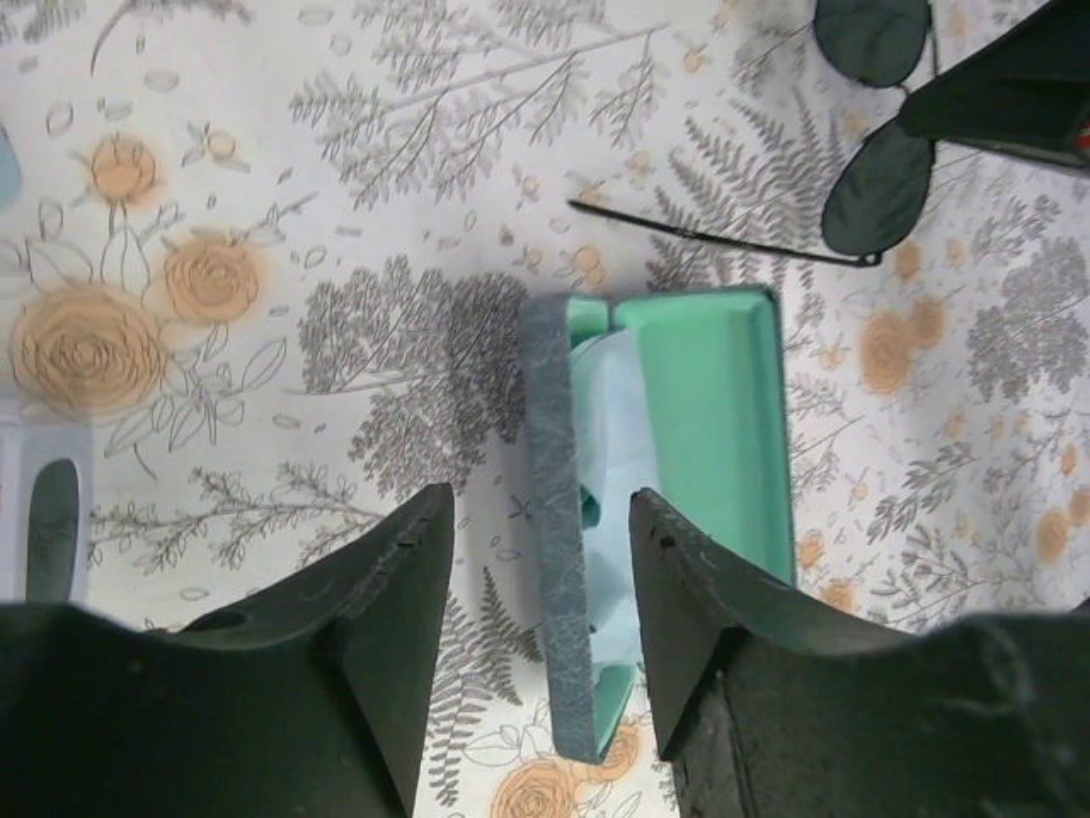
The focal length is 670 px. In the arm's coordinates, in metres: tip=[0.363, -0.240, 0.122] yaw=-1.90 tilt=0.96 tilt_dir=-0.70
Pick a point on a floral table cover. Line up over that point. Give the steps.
Floral table cover: pixel (290, 217)
Spot straight below the gripper: (404, 466)
Offset right in the image ≈ -0.041 m
Offset up in the image ≈ 0.084 m
Image right, in the arm's axes = (cos(yaw), sin(yaw)) = (cos(-1.90), sin(-1.90)) = (-0.323, -0.946)
Image up, in the arm's axes = (-sin(yaw), cos(yaw)) = (0.946, -0.323)
Move = offset right · image right + offset up · image up = -0.041 · (-0.323, -0.946) + 0.084 · (0.946, -0.323) = (0.093, 0.012) m
Target = tip + move = (0.363, -0.240) + (0.093, 0.012) = (0.456, -0.228) m
Length of the move = √(0.093² + 0.012²) = 0.094 m
Lined up already (within 0.02 m)? 0.094 ≥ 0.02, so no
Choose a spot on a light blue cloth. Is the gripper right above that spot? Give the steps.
Light blue cloth: pixel (615, 442)
Spot straight below the gripper: (404, 466)
Offset right in the image ≈ 0.077 m
Offset up in the image ≈ 0.009 m
Image right, in the arm's axes = (cos(yaw), sin(yaw)) = (cos(-1.90), sin(-1.90)) = (-0.323, -0.946)
Image up, in the arm's axes = (-sin(yaw), cos(yaw)) = (0.946, -0.323)
Move = offset right · image right + offset up · image up = 0.077 · (-0.323, -0.946) + 0.009 · (0.946, -0.323) = (-0.016, -0.076) m
Target = tip + move = (0.363, -0.240) + (-0.016, -0.076) = (0.347, -0.316) m
Length of the move = √((-0.016)² + (-0.076)²) = 0.078 m
Lined up (within 0.02 m)? 0.078 ≥ 0.02, so no
